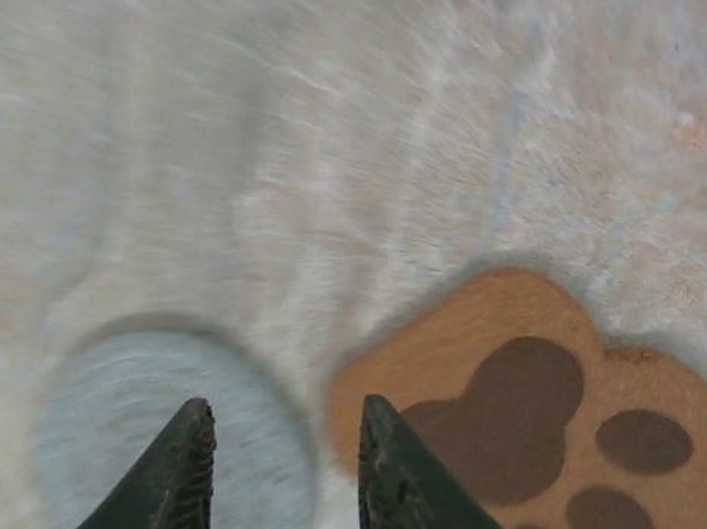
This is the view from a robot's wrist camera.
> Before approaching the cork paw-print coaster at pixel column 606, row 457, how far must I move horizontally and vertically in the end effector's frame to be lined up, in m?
right: 0.10 m, then down: 0.07 m
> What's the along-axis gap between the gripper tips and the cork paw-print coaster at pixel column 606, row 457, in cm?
about 6 cm
